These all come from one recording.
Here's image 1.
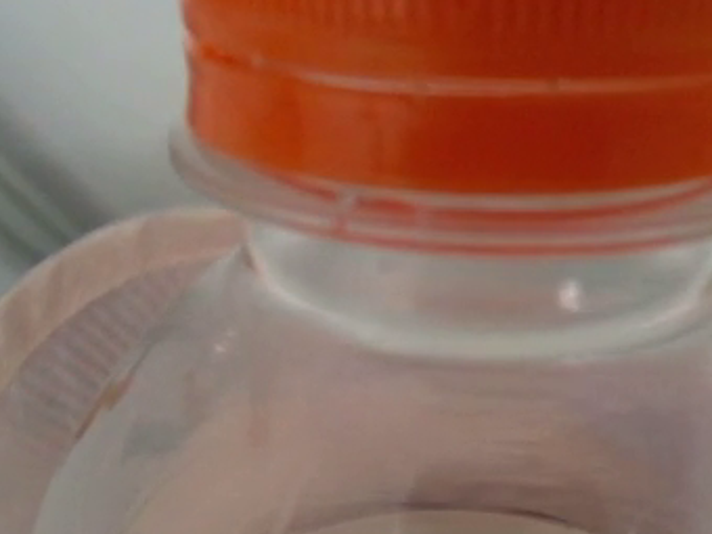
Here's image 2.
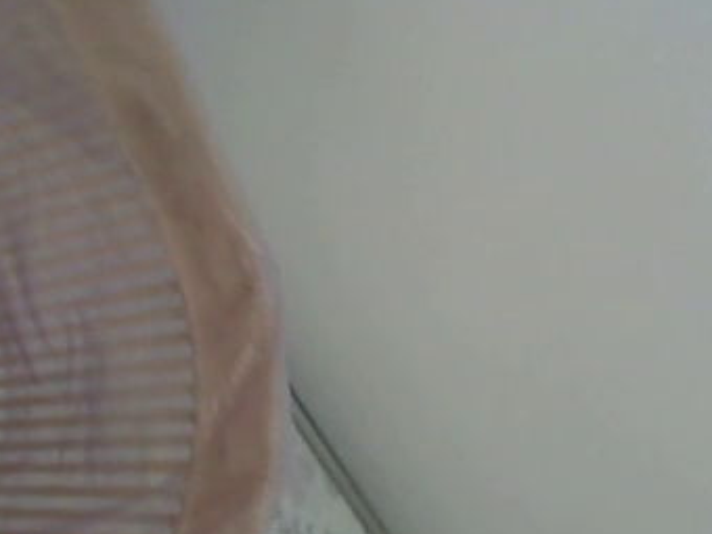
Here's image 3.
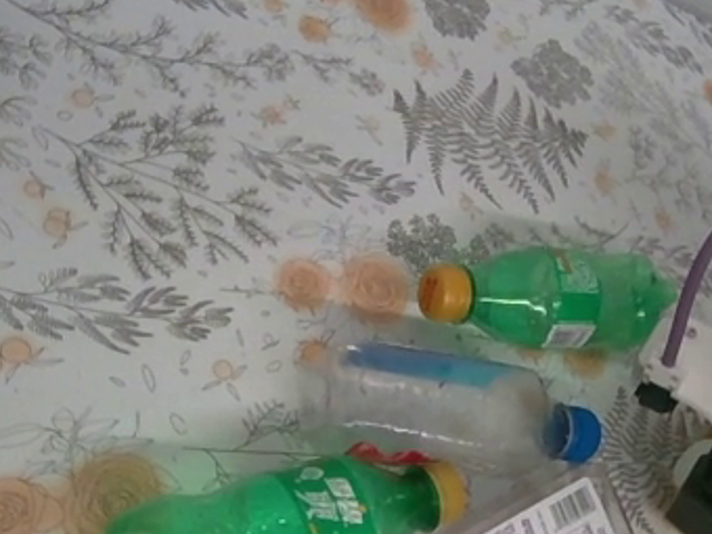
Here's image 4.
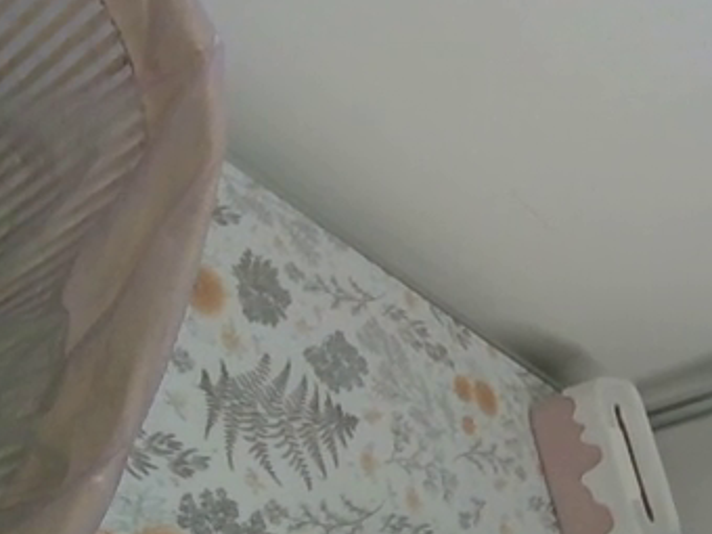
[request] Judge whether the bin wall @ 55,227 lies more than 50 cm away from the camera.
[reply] no
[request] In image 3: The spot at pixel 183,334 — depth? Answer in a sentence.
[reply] The distance between the lens and the spot at pixel 183,334 is 39.9 cm.
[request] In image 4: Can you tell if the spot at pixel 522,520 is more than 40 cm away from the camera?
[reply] yes
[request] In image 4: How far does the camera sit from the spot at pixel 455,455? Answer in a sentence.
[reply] The camera sees the spot at pixel 455,455 at a depth of 75.5 cm.
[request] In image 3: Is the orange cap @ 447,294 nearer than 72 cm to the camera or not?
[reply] yes
